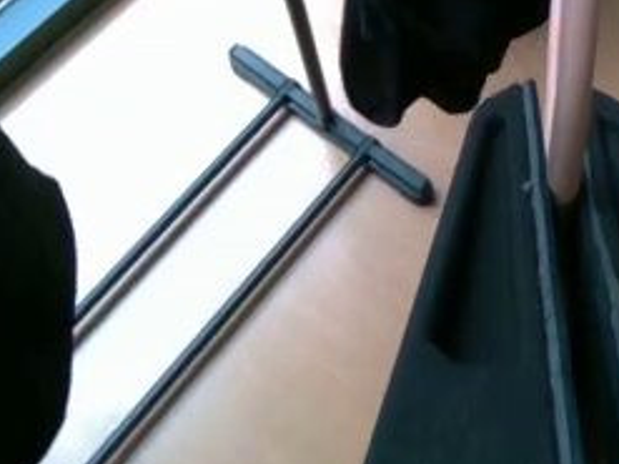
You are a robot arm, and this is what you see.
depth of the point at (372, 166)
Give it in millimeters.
1249
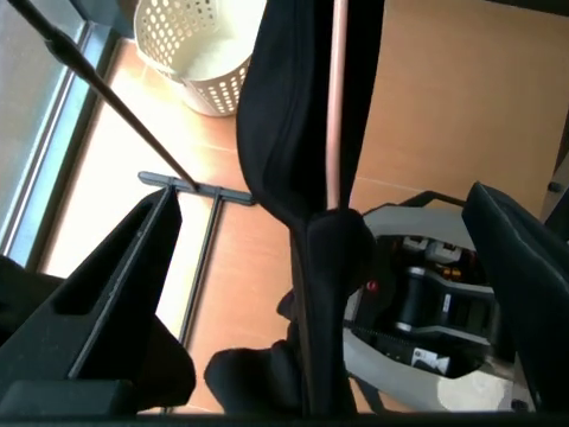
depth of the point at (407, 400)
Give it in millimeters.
942
